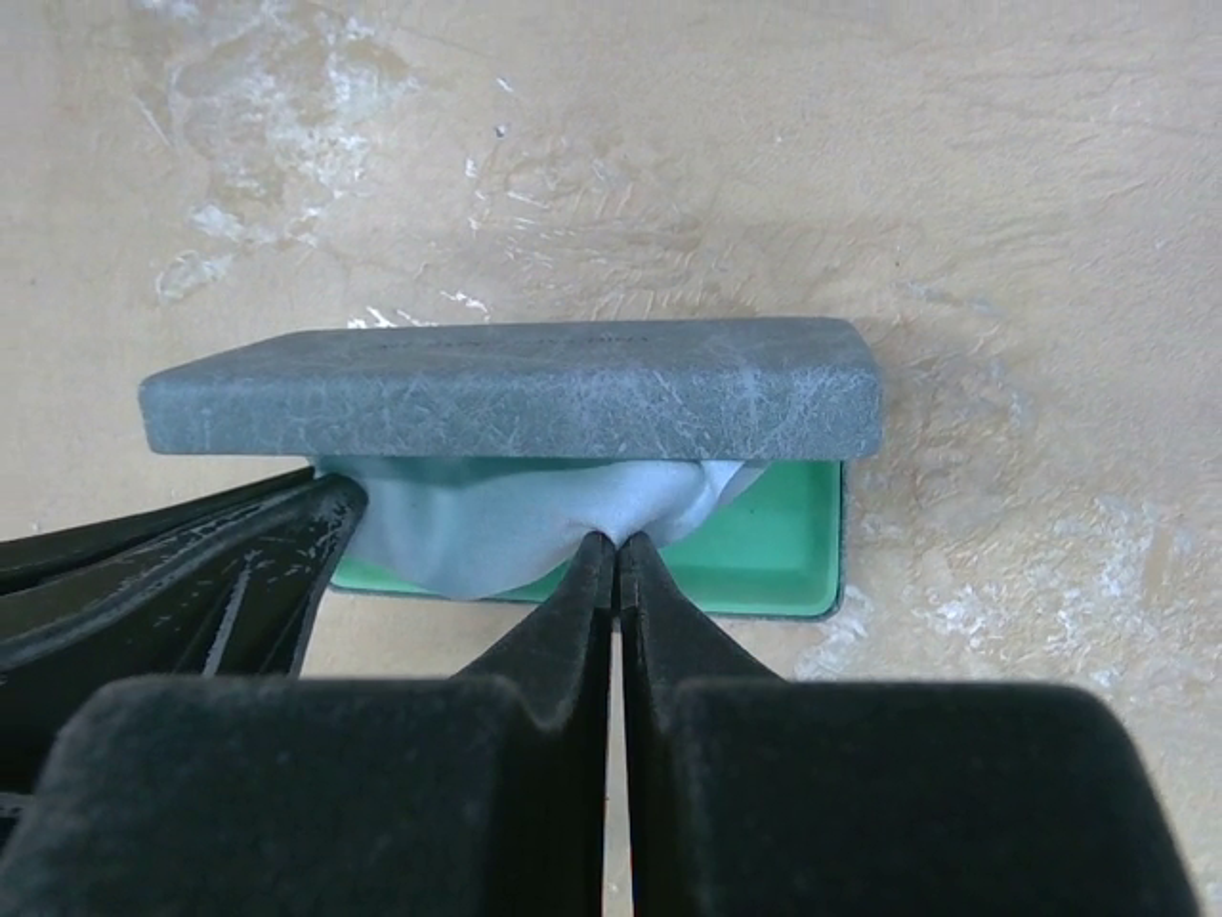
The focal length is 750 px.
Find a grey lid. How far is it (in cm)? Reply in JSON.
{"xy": [778, 390], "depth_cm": 13.5}
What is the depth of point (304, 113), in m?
0.234
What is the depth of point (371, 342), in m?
0.187
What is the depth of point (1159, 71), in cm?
18.6
